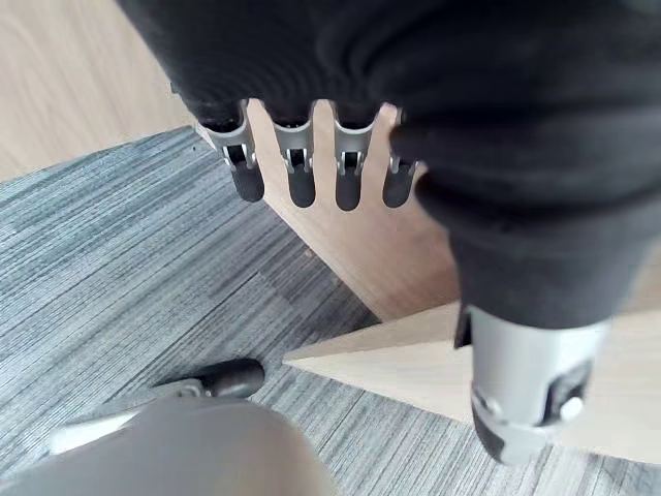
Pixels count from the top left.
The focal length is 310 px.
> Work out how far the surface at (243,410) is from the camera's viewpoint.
0.165 m.
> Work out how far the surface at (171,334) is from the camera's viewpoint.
0.547 m.
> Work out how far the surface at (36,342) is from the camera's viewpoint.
0.486 m.
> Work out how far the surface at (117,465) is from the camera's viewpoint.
0.116 m.
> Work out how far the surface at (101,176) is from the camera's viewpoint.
0.587 m.
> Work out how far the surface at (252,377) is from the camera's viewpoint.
0.553 m.
